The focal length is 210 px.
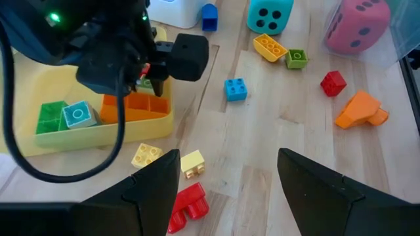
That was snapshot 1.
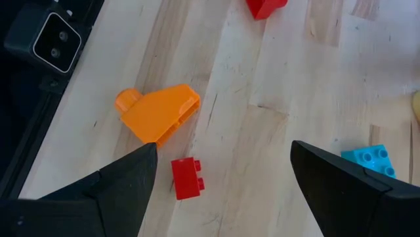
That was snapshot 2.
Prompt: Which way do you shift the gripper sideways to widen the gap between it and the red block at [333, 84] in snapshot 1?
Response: left

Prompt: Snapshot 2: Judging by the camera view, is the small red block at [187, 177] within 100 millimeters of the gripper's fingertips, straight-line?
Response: yes

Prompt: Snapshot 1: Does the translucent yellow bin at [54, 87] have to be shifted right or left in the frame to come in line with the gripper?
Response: right

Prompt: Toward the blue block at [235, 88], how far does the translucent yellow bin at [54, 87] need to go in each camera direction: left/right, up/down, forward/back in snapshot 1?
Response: right: 317 millimeters, then down: 4 millimeters, then back: 16 millimeters

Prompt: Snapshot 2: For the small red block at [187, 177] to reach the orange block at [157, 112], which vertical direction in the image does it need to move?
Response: up

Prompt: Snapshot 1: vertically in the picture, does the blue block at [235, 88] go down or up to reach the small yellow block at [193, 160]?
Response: down

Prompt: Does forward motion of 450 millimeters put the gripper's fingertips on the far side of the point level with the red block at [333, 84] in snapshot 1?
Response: yes

